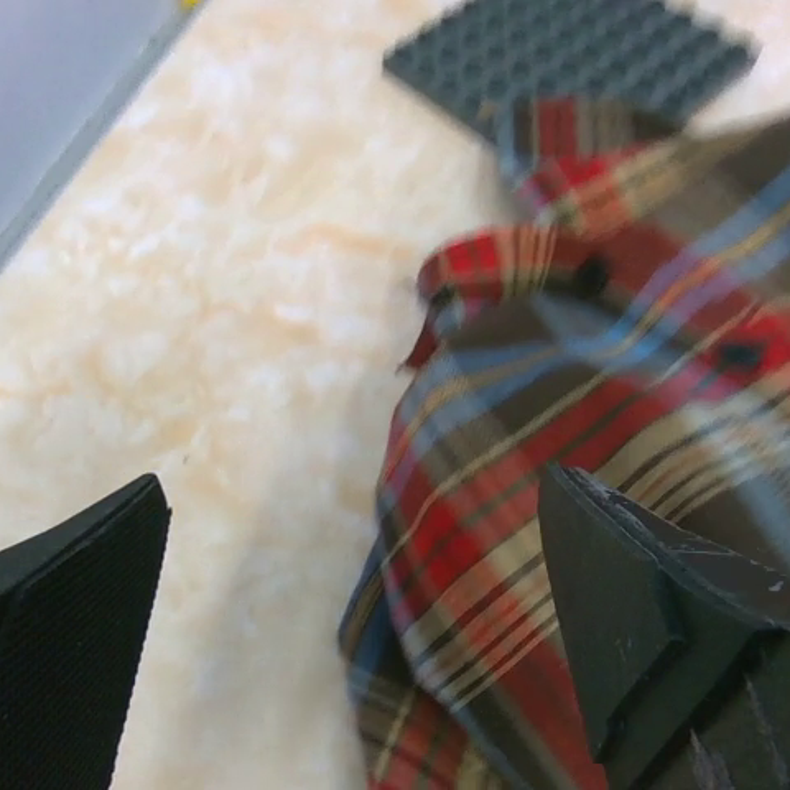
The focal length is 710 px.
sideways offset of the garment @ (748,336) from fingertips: Right by 0.109 m
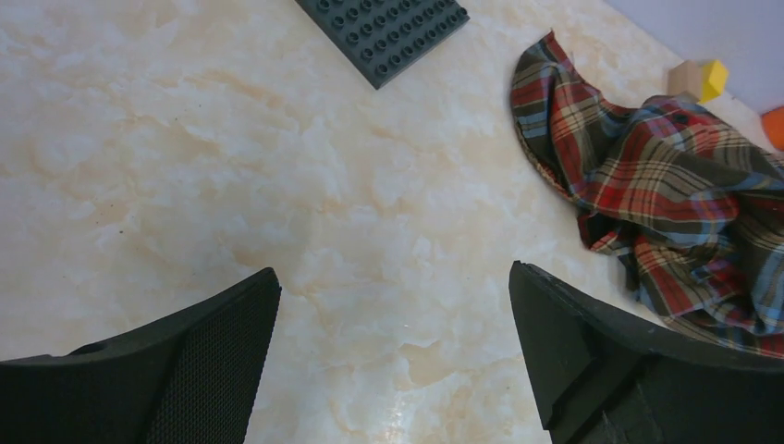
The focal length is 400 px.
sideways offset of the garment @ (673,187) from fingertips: Right by 0.199 m
